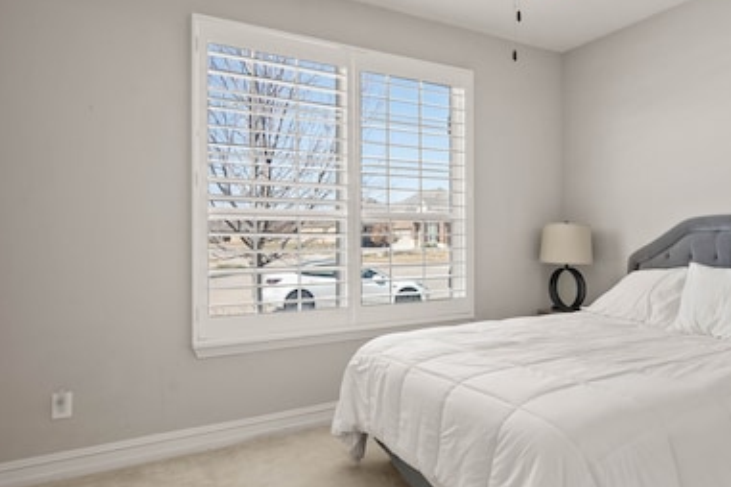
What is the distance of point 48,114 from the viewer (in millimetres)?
2976

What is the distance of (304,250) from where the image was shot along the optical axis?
11.4ft

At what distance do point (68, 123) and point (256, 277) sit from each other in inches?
47.1

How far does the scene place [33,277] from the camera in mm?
2952

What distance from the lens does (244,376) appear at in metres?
3.38

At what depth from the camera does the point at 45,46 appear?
2.97 metres

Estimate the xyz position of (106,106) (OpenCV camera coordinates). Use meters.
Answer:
(-1.29, -0.71, 3.08)

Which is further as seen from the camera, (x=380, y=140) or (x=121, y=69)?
(x=380, y=140)

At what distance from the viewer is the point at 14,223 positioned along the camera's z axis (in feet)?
9.58

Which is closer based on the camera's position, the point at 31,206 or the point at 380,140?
the point at 31,206

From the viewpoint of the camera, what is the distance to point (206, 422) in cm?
328

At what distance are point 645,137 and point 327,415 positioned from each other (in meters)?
2.89

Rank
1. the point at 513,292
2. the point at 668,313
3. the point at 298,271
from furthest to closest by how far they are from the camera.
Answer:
the point at 513,292 → the point at 298,271 → the point at 668,313

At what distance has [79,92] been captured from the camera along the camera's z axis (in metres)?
3.03

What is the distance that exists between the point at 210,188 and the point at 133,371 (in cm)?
104

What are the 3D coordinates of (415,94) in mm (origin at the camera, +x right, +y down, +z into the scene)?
(366, -1034, 3818)

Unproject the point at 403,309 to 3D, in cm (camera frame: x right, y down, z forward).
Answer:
(28, 45, 380)

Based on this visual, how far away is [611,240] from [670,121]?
38.0 inches

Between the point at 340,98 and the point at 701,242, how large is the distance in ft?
8.05

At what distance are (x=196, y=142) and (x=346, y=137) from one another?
883 millimetres

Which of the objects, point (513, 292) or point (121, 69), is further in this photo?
point (513, 292)

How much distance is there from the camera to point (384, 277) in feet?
12.3

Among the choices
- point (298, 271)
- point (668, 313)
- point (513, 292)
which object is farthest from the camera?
point (513, 292)
